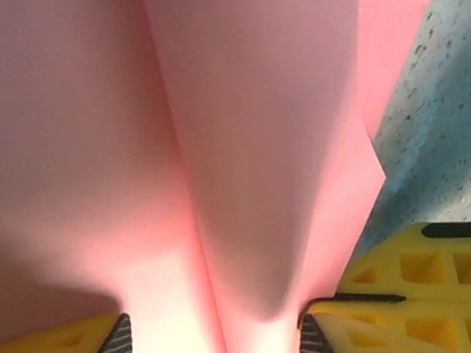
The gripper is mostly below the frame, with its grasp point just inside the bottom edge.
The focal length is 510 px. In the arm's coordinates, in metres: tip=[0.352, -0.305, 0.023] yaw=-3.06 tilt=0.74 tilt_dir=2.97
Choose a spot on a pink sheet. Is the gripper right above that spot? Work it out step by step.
Pink sheet: at (114, 58)
Spot straight below the gripper: (181, 304)
Offset right in the image ~ -0.008 m
Offset up in the image ~ 0.055 m
Image right, in the arm's axes = (cos(yaw), sin(yaw)) = (cos(-3.06), sin(-3.06)) = (-0.997, -0.082)
Image up, in the arm's axes = (-sin(yaw), cos(yaw)) = (0.082, -0.997)
Move = offset right * image right + offset up * image up = -0.008 * (-0.997, -0.082) + 0.055 * (0.082, -0.997) = (0.012, -0.054) m
Target = tip + move = (0.352, -0.305) + (0.012, -0.054) = (0.364, -0.359) m
Length of the move = sqrt(0.012**2 + (-0.054)**2) = 0.055 m
Lined up (within 0.02 m)? 0.055 >= 0.02, so no
